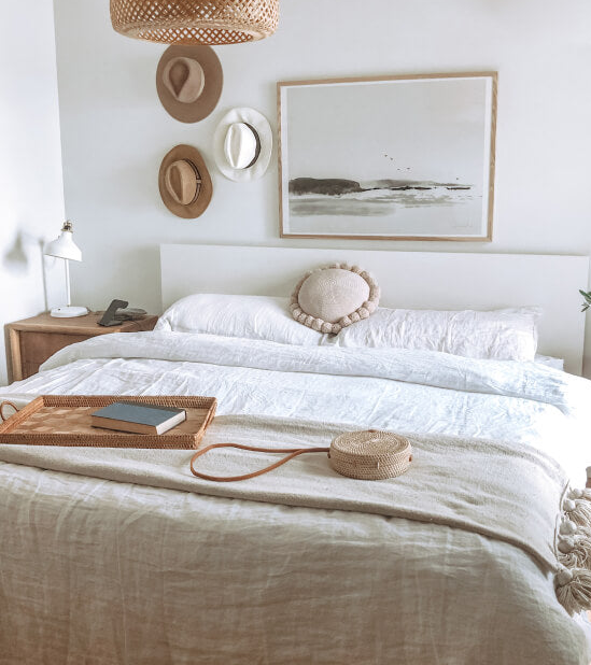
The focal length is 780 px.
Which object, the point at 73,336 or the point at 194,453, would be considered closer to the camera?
the point at 194,453

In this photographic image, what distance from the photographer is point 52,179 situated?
3.95 m

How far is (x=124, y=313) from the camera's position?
3710 millimetres

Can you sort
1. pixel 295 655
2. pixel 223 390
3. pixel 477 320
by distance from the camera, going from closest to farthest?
pixel 295 655
pixel 223 390
pixel 477 320

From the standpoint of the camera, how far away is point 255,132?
142 inches

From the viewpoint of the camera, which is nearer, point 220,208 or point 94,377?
point 94,377

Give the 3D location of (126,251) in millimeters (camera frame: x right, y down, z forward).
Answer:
(-850, -409, 3958)

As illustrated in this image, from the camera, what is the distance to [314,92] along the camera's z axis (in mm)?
3466

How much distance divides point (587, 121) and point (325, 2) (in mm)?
1224

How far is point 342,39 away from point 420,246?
38.0 inches

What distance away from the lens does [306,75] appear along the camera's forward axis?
11.5 ft

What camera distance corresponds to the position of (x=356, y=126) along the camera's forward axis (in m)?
3.43

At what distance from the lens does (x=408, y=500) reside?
161cm

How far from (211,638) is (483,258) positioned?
2.22 m

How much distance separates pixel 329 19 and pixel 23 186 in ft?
5.35

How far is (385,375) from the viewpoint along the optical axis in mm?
2625

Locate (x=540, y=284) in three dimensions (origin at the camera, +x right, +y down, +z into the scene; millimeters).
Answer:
(1009, -197, 3213)

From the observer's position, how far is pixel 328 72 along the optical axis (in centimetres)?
346

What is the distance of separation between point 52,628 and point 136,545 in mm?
254

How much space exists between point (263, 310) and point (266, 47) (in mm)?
1214

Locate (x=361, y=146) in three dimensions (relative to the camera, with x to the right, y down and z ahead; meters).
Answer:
(0.29, -0.81, 3.44)

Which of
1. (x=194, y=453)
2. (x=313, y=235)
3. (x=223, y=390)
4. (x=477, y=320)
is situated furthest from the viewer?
(x=313, y=235)

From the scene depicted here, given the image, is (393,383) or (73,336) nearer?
(393,383)
